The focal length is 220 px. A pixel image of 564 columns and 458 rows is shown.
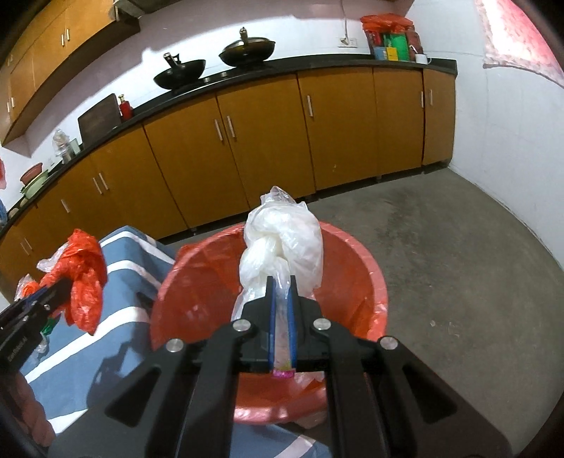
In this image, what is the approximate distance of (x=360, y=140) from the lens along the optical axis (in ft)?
3.415

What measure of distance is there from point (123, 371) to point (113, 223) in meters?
1.218

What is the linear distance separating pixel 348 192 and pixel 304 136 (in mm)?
446

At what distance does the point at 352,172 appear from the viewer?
1.155m

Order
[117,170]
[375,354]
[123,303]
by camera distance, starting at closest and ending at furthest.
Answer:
[375,354], [123,303], [117,170]

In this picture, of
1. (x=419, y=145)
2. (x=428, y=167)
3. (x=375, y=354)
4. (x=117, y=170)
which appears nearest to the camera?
(x=375, y=354)

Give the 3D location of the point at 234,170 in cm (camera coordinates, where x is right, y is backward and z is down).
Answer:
(-22.7, -102.6, -29.3)

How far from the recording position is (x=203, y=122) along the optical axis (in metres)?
0.857

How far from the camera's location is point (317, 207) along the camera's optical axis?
1.187m

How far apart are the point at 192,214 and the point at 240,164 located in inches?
15.27

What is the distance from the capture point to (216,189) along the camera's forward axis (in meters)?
1.069

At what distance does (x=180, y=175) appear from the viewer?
3.214 ft

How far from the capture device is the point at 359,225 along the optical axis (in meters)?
1.003

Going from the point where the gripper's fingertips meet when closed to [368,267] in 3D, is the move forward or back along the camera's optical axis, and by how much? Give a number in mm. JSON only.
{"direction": "forward", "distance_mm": 92}

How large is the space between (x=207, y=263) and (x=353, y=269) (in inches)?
8.29

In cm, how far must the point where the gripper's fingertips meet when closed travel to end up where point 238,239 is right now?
21.5

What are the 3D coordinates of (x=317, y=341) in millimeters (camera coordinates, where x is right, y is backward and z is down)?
(14, -72, 42)

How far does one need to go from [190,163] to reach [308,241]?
1005mm

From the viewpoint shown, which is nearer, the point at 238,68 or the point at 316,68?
the point at 316,68

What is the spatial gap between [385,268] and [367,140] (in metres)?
0.699

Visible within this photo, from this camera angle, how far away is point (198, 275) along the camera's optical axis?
30.5 centimetres

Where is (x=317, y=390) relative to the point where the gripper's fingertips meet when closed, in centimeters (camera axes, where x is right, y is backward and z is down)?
(2.7, -0.4, 8.9)

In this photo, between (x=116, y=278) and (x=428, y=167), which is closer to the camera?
(x=116, y=278)

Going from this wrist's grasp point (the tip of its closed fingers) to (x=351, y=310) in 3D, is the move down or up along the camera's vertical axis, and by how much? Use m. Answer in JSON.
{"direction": "down", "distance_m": 0.069}

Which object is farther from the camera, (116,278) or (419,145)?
(419,145)

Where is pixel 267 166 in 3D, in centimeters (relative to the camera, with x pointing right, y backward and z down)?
(-6.6, -105.0, -31.4)

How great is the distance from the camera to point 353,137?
1.028 meters
